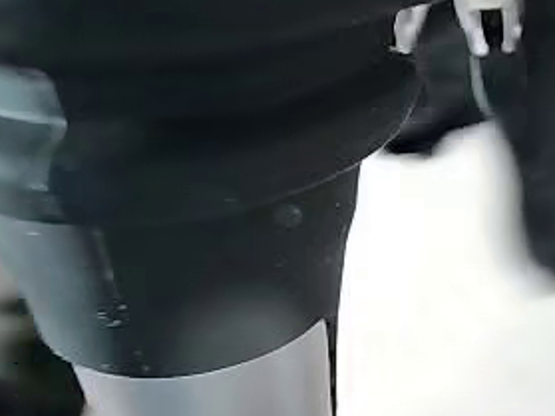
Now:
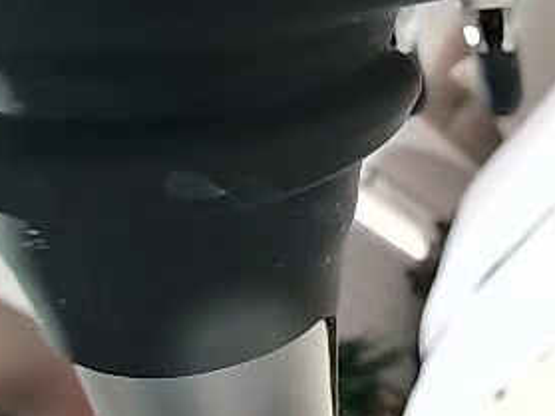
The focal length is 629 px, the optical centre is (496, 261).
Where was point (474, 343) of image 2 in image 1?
hidden
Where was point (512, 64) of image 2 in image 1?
on the gripper
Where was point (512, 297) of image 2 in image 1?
hidden
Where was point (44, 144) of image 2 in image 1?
on the gripper
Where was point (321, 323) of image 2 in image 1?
on the gripper
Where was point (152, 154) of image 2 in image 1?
on the gripper
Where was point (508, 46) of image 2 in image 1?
on the gripper
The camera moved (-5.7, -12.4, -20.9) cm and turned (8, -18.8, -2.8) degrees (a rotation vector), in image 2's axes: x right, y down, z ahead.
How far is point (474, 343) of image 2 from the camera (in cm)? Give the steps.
Match in image 1: hidden, so can't triangulate
Depth ~ 106.5 cm
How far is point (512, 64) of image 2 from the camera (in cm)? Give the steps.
Match in image 1: it moves with the camera, so can't triangulate
Depth ~ 16.7 cm
